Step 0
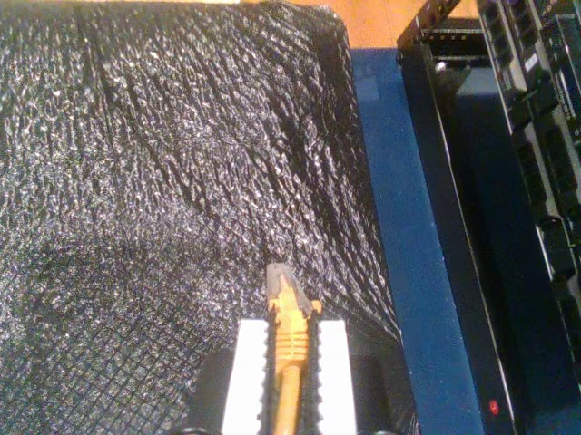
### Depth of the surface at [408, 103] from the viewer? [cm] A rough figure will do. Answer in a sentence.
The surface at [408, 103] appears at a camera distance of 55 cm.

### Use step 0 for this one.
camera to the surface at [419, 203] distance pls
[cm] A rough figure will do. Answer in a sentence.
The camera sees the surface at [419, 203] at a depth of 52 cm.

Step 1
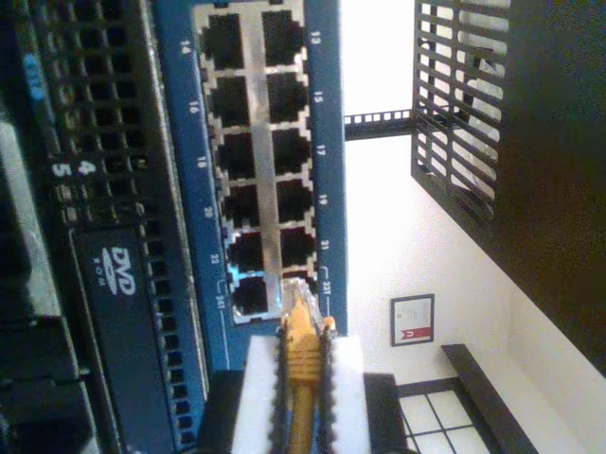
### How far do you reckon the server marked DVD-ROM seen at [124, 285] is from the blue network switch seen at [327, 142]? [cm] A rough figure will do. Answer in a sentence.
In the real scene, the server marked DVD-ROM seen at [124, 285] and the blue network switch seen at [327, 142] are separated by 6 cm, point to point.

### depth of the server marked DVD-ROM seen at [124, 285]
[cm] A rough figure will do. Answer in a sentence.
From where the picture was taken, the server marked DVD-ROM seen at [124, 285] is about 15 cm away.

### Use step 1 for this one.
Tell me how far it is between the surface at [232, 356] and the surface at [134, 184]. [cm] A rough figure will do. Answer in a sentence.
From the surface at [232, 356] to the surface at [134, 184] it is 6 cm.

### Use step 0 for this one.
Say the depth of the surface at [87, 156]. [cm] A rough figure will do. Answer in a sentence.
Along the camera's viewing axis, the surface at [87, 156] is 40 cm out.

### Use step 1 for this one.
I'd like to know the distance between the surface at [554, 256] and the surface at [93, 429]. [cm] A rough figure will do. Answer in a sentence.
The vector from the surface at [554, 256] to the surface at [93, 429] has a length of 28 cm.

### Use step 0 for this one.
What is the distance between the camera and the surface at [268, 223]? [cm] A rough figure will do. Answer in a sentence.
The surface at [268, 223] appears at a camera distance of 43 cm.

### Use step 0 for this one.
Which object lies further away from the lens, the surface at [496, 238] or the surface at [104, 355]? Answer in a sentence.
Ranking the surface at [496, 238] and the surface at [104, 355] by depth, the farther comes out as the surface at [496, 238].

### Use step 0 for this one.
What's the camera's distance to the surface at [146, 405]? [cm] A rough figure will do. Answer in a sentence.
The distance between the lens and the surface at [146, 405] is 38 cm.

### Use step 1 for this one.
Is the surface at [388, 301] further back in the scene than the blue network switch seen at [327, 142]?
yes

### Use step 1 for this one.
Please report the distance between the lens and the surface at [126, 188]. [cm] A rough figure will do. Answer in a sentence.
The distance from the camera to the surface at [126, 188] is 14 cm.

